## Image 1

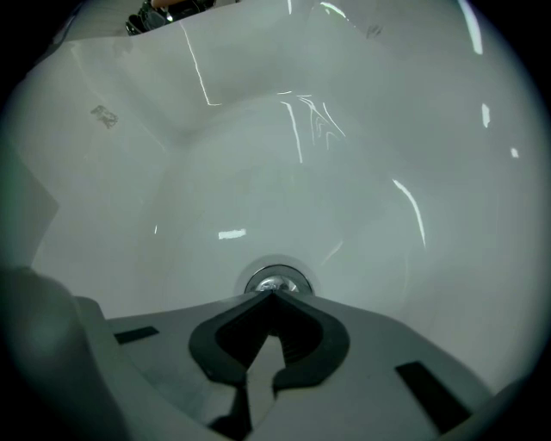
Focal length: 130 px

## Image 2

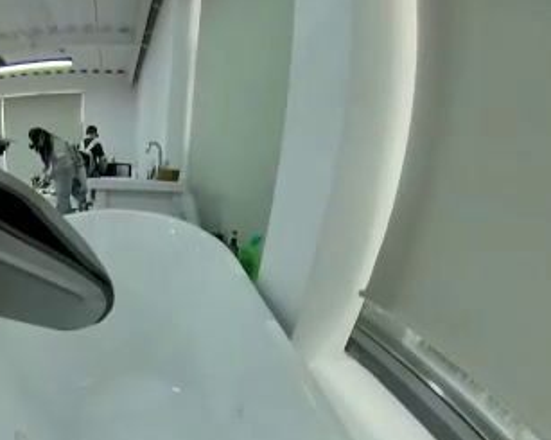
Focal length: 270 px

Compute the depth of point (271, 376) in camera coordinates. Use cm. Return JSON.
{"value_cm": 48.8}
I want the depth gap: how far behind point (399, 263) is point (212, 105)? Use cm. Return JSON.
{"value_cm": 100.0}
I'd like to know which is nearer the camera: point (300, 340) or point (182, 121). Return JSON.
{"value": "point (300, 340)"}
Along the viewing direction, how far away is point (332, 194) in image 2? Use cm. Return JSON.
{"value_cm": 59.4}
